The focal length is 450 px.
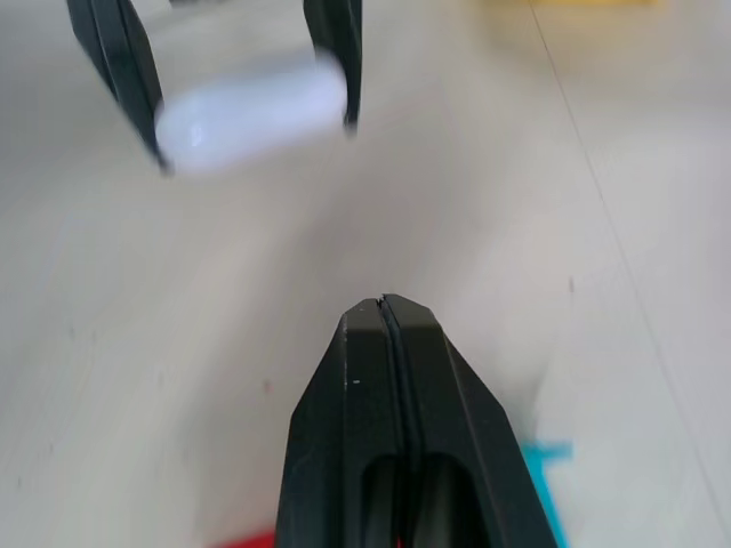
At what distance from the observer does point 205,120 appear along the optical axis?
0.357 ft

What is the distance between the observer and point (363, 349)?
0.070 m

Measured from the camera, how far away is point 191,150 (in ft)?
0.365

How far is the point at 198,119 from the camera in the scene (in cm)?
10.8

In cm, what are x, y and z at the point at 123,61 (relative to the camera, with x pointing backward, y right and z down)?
(-11.3, -6.0, -5.4)

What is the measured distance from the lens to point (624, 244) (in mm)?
267

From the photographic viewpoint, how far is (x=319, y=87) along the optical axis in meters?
0.115

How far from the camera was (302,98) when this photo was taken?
11.5 cm

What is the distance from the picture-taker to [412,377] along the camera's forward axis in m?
0.065

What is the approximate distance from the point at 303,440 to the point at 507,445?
27mm

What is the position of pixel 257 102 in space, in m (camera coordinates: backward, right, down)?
(-0.112, -0.025, -0.043)

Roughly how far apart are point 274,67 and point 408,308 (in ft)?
0.240

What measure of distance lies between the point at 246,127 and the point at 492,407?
8.8 cm

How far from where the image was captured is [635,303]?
255 mm

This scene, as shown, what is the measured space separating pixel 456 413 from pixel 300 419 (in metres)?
0.021

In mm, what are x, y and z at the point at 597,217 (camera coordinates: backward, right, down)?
(-269, 143, -33)

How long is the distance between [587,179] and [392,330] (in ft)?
0.827
